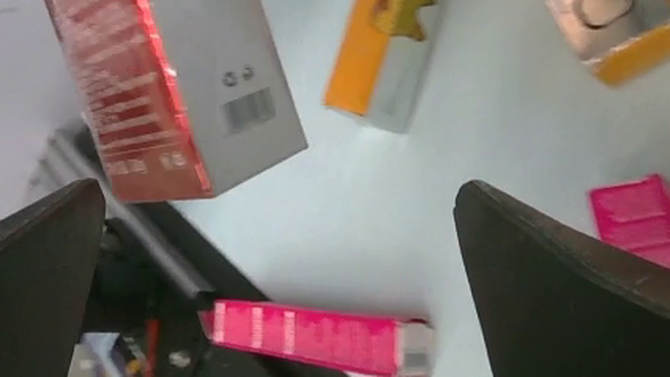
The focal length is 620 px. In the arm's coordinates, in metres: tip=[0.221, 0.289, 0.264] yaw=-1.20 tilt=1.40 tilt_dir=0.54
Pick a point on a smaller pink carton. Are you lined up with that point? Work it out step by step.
Smaller pink carton: pixel (639, 220)
Where the gripper would land if it went straight down: (632, 302)
Gap right in the image ≈ 0.023 m
Gap up in the image ≈ 0.030 m
Image right, in the arm's axes = (cos(yaw), sin(yaw)) = (cos(-1.20), sin(-1.20)) = (0.362, -0.932)
Image up, in the arm's axes = (-sin(yaw), cos(yaw)) = (0.932, 0.362)
Move = gap right × image right + gap up × image up = 0.023 × (0.362, -0.932) + 0.030 × (0.932, 0.362) = (0.036, -0.011) m
Target = tip + move = (0.221, 0.289) + (0.036, -0.011) = (0.257, 0.278) m
Length of the move = √(0.036² + (-0.011)²) = 0.038 m
Lined up (within 0.02 m)? 0.038 ≥ 0.02, so no
